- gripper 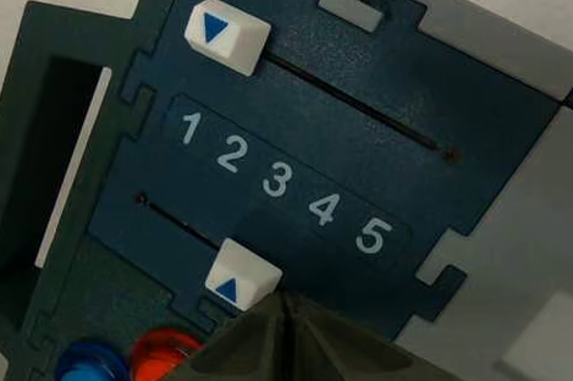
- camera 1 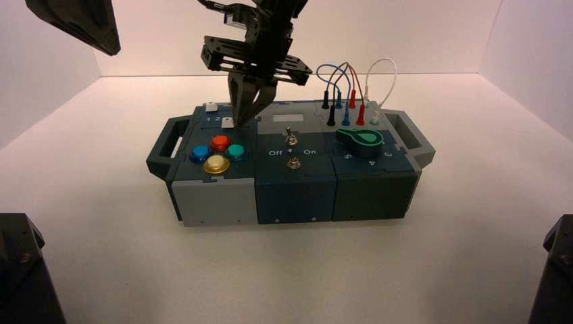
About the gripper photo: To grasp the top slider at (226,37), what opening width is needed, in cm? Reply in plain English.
Around 1.9 centimetres, I'd say.

